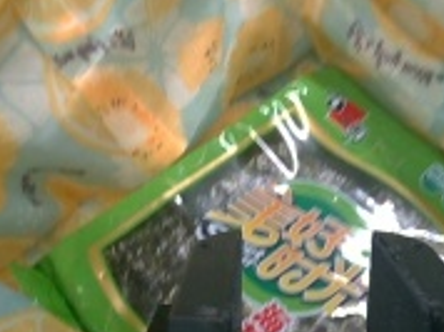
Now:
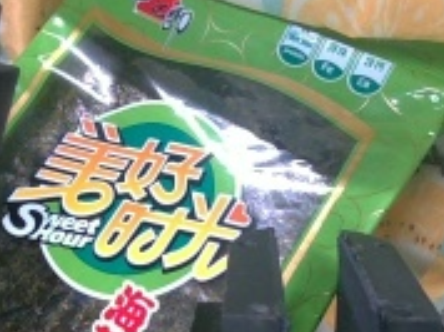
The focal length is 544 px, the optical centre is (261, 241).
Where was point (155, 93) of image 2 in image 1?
[326, 179]
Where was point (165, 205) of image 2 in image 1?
[314, 257]
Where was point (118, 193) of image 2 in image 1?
[282, 237]
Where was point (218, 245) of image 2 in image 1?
[345, 296]
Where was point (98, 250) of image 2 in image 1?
[258, 272]
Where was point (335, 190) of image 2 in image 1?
hidden
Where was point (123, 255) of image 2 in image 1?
[276, 281]
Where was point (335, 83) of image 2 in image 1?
out of view
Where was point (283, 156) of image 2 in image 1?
hidden
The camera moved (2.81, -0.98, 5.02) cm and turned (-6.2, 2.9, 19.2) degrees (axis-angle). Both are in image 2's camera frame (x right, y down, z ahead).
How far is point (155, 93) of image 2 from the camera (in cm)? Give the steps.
Match in image 1: (326, 179)
Lens distortion: small
Without the rotation = (326, 179) rotated by (6.2, -2.9, -19.2) degrees = (265, 106)
Disparity in x = 265 - 155 = 110 px
Pixels from centre = 265 - 261 = 4 px
Depth = (focal length * move right - pixels from centre * move ahead) / disparity = (544 * 2.81 - 4 * 5.02) / 110 = (1528.64 - 20.08) / 110 = 1508.56 / 110 = 13.7 cm
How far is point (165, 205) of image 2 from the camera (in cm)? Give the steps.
Match in image 1: (314, 257)
Lens distortion: small
Without the rotation = (314, 257) rotated by (6.2, -2.9, -19.2) degrees = (279, 185)
Disparity in x = 279 - 165 = 114 px
Pixels from centre = 279 - 261 = 18 px
Depth = (focal length * move right - pixels from centre * move ahead) / disparity = (544 * 2.81 - 18 * 5.02) / 114 = (1528.64 - 90.36) / 114 = 1438.28 / 114 = 12.6 cm
